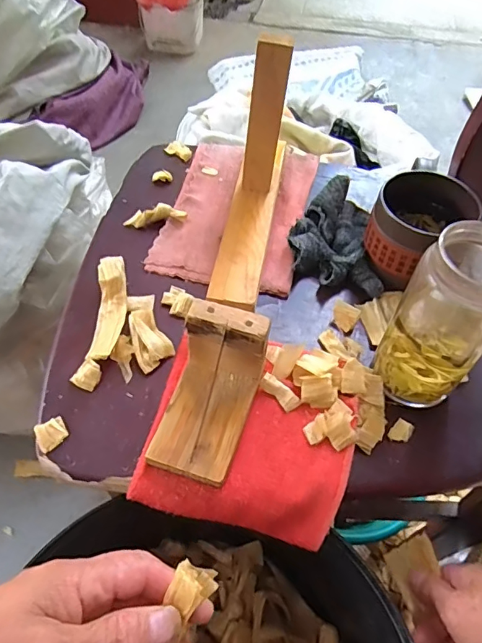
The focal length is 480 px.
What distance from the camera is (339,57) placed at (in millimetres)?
1065

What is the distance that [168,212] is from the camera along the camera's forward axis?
0.521 m

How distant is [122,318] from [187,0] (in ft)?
5.272

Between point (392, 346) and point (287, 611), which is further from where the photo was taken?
point (287, 611)

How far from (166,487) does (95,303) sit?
0.186 m

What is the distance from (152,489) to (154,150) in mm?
424

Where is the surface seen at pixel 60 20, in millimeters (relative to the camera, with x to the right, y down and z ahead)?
(-502, -836, 1338)

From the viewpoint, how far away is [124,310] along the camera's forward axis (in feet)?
1.463

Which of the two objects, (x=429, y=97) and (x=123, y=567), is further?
(x=429, y=97)

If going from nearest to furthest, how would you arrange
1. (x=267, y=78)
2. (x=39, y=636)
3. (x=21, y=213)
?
(x=39, y=636) < (x=267, y=78) < (x=21, y=213)

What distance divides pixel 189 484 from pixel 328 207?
31.0cm

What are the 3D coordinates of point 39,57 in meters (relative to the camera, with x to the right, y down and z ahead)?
(-0.536, -0.703, 1.284)

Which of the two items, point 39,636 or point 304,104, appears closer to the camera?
point 39,636

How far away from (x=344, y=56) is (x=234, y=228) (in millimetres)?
788

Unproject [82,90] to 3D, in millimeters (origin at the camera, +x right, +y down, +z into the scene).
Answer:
(-447, -652, 1359)

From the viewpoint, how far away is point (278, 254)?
0.502 m

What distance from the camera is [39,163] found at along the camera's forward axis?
27.20 inches

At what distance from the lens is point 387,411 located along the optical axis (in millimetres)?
403

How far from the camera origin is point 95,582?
0.779 ft

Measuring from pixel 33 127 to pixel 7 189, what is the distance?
0.117 m

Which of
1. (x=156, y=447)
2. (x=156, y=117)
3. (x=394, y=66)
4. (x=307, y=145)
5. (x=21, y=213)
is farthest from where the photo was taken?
(x=394, y=66)

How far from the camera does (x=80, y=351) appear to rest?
1.382 feet

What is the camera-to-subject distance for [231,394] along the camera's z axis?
38.4 centimetres
